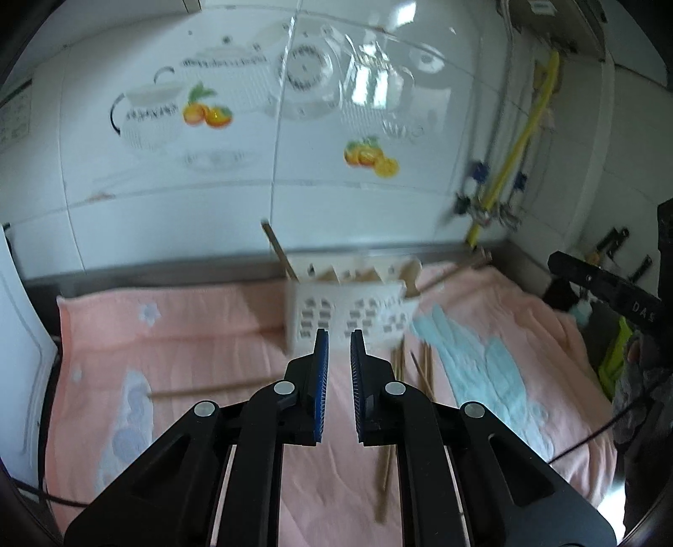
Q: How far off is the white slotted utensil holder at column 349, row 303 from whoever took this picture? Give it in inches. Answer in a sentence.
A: I'd say 12.7 inches.
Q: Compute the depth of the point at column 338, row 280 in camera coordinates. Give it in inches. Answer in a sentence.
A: Its depth is about 13.3 inches.
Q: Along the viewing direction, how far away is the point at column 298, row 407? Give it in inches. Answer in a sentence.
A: I'd say 2.9 inches.
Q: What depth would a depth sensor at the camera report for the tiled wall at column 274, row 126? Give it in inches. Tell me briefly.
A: 11.3 inches.
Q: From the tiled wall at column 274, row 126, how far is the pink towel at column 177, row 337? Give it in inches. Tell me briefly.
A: About 13.4 inches, straight-line.
